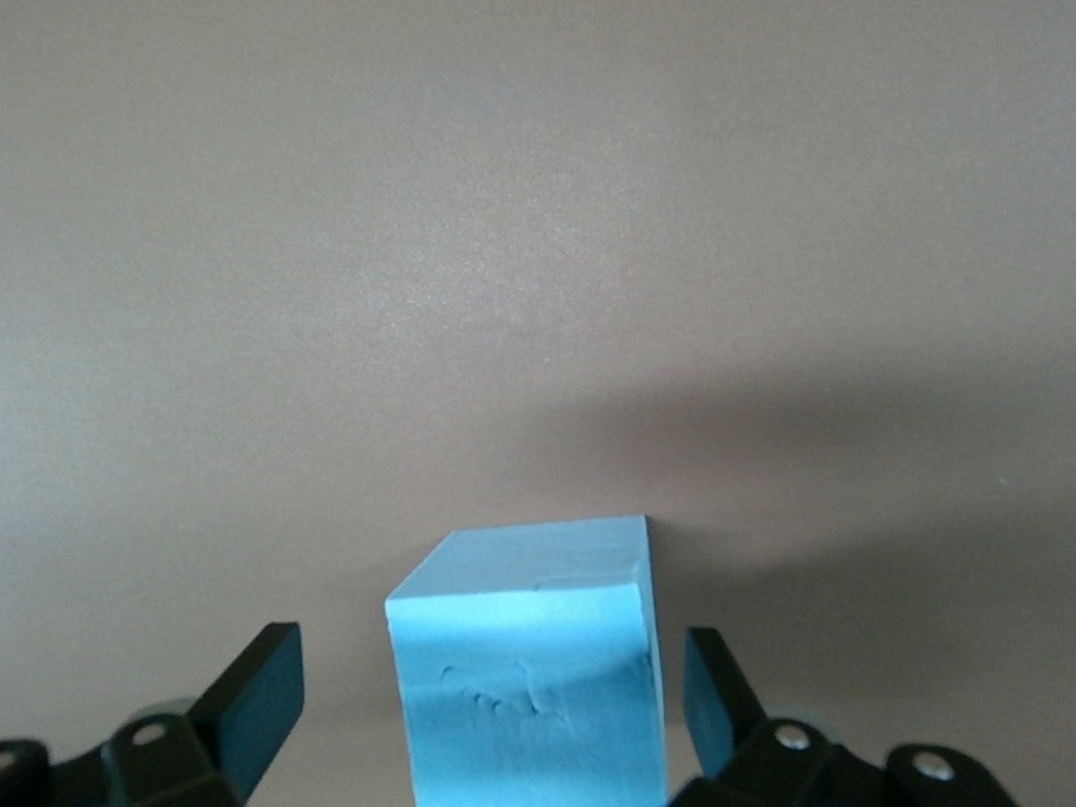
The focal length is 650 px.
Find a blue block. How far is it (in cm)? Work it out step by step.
Pixel: (525, 631)
Edge pixels: (399, 682), (658, 660)
Span in the image = sqrt((658 - 399)^2 + (682 - 660)^2) = 260 px
Real span ≈ 5.6 cm
Depth = focal length * real span / span in the image = 650 * 5.6 / 260 = 14.0 cm
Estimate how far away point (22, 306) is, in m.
0.216
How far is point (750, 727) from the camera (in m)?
0.112
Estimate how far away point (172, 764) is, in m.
0.099
